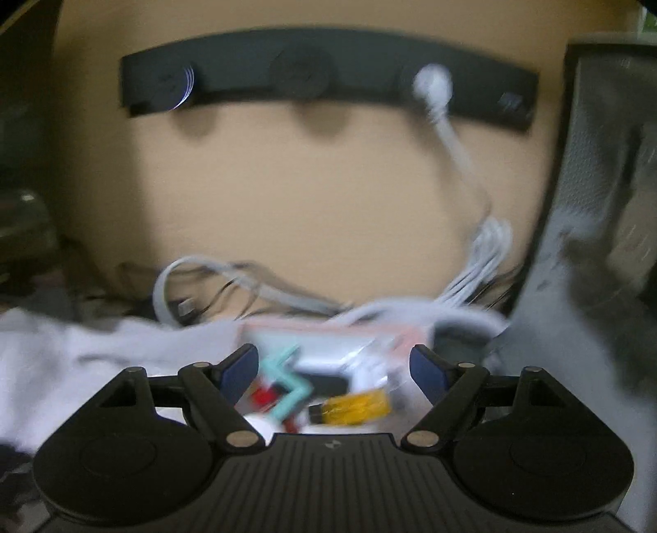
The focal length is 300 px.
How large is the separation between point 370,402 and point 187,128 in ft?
1.211

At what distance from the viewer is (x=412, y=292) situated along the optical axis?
428mm

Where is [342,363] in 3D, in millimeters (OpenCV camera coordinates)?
(9, 100, 347)

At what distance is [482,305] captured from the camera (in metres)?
0.385

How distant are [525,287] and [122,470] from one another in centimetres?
37.5

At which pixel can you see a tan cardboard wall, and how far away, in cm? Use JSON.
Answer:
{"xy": [308, 197], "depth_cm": 35.5}

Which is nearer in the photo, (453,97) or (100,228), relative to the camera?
(453,97)

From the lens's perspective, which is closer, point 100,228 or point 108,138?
point 108,138

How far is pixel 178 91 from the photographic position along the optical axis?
248 millimetres

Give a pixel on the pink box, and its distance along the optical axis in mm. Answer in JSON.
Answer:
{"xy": [329, 328], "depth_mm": 328}

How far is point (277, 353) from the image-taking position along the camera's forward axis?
33.7 centimetres

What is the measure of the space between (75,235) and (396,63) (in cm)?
53.0

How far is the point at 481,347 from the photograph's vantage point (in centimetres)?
35.8

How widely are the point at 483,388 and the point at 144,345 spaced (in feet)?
1.180

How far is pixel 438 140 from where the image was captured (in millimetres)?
312

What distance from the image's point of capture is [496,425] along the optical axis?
56mm

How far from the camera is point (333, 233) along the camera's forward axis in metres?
0.381

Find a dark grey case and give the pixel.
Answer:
[596,205]

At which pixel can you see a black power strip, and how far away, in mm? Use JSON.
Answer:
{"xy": [329, 78], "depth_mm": 248}

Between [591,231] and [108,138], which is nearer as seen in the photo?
[591,231]

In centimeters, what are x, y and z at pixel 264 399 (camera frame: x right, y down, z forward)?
(-7.2, 12.4, 28.8)
